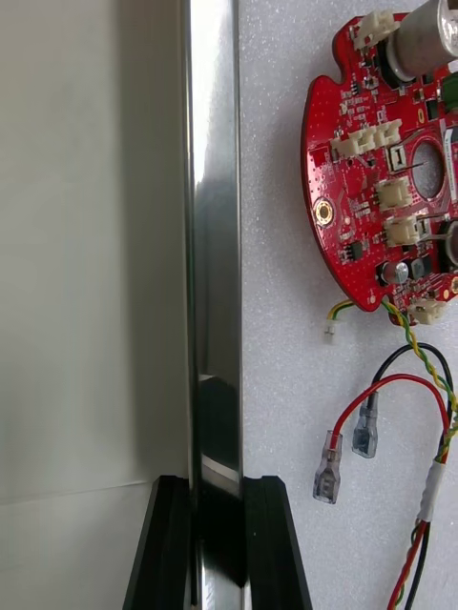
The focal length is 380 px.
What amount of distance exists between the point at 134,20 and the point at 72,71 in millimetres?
21

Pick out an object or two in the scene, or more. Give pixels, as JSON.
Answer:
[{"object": "board", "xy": [391, 191]}]

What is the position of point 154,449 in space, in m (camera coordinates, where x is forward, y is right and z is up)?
(0.109, -0.019, -0.042)

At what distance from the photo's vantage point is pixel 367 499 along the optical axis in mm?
147

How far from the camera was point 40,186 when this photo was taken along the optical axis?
0.089 meters

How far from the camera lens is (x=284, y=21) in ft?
0.353

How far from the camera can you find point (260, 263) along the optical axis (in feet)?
0.378

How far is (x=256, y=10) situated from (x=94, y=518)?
14.9 centimetres

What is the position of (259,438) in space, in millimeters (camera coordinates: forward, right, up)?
(123, 13, -44)

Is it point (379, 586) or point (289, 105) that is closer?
point (289, 105)

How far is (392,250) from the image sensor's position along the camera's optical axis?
12.8cm

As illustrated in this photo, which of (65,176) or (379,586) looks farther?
(379,586)

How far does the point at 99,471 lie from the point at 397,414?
112 millimetres

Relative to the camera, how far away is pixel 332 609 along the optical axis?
148mm

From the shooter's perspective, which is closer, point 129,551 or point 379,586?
point 129,551

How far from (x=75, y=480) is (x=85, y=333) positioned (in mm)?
41

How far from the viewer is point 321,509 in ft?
0.454

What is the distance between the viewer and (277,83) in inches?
4.31
